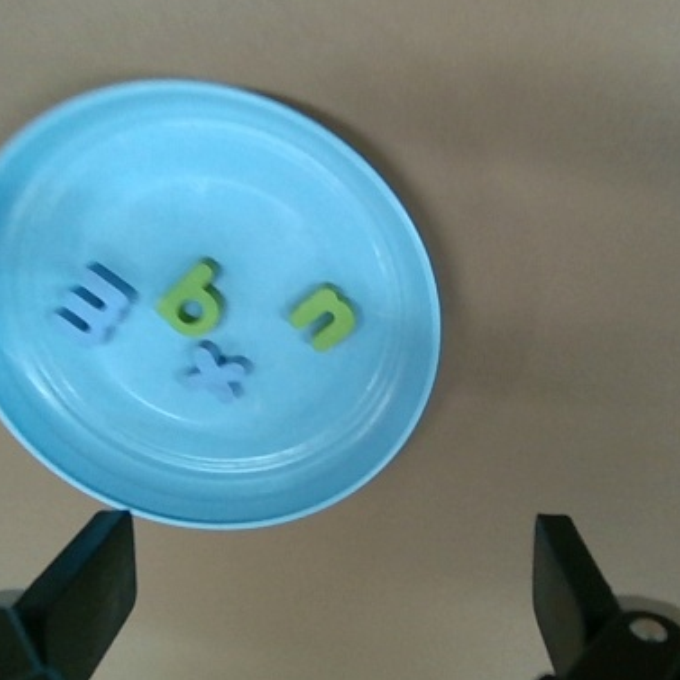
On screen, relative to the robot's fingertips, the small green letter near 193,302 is higher.
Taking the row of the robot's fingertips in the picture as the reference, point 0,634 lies below it.
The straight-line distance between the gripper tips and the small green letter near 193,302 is 16 centimeters.
